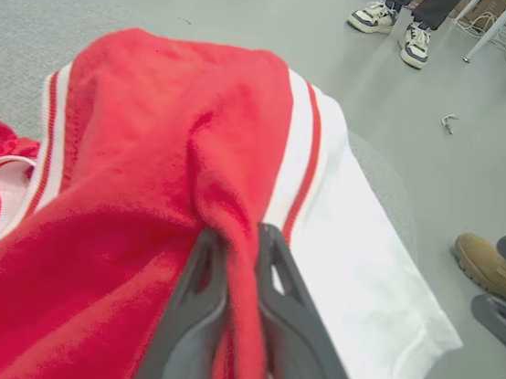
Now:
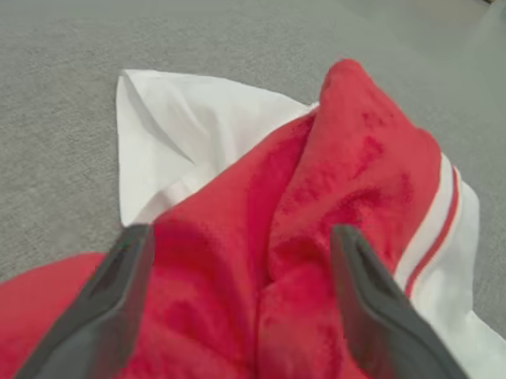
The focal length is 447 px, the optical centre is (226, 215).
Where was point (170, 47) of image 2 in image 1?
out of view
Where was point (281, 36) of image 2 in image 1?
out of view
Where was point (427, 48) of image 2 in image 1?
out of view
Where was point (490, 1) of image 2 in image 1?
out of view
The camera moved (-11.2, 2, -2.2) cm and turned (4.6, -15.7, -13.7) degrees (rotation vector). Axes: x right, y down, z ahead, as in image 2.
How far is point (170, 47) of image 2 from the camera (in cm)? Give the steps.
Match in image 1: out of view, so can't triangulate
Estimated depth ≈ 28.4 cm
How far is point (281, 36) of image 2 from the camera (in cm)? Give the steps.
Match in image 1: out of view, so can't triangulate
Estimated depth ≈ 35.1 cm
